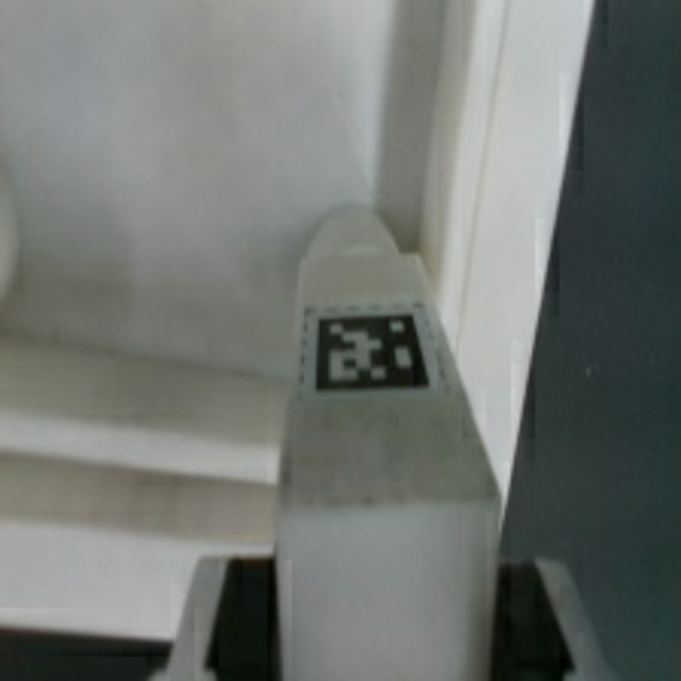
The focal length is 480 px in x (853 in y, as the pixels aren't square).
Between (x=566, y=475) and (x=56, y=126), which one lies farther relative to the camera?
(x=566, y=475)

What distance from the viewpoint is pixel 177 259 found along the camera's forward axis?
144 millimetres

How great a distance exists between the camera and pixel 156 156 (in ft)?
0.450

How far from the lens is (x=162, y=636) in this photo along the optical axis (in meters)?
0.139

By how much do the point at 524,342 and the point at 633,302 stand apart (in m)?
0.059

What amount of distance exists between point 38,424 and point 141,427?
2.6cm

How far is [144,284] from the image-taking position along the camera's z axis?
0.144 metres

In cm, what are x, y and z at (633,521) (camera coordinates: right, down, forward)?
(10.9, 4.0, 18.2)

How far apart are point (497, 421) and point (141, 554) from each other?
10.1 cm

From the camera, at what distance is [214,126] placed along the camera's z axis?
137 millimetres

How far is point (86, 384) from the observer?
13.4cm

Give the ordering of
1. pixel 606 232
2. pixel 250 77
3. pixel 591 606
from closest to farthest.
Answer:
1. pixel 250 77
2. pixel 606 232
3. pixel 591 606

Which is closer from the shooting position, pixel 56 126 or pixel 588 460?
pixel 56 126

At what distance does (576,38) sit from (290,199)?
78mm

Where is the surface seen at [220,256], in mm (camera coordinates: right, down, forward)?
(-38, -13, 145)

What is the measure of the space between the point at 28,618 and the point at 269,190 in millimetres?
95

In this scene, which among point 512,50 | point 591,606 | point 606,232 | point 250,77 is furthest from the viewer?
point 591,606

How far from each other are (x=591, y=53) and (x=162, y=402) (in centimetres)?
13.7

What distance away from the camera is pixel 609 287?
160mm

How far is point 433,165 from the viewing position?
0.458 ft

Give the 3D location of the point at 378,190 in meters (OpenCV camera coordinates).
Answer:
(0.010, -0.025, 0.145)

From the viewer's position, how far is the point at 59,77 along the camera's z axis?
0.429ft

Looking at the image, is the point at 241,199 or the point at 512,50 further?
the point at 241,199
